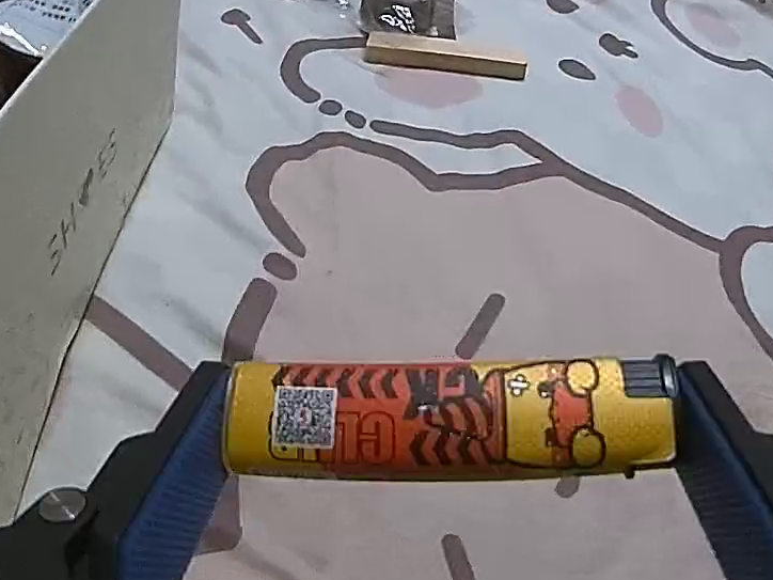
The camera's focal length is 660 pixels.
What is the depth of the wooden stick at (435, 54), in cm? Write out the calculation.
True size ≈ 9.7 cm
Endpoints: (366, 46), (527, 65)
Size in the image = √((527 - 366)² + (65 - 46)²) = 162 px
Distance from the camera = focal length · true size / size in the image = 660 · 9.7 / 162 = 39.5 cm
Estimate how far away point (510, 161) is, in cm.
33.4
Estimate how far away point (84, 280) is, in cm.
21.4
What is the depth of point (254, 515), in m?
0.179
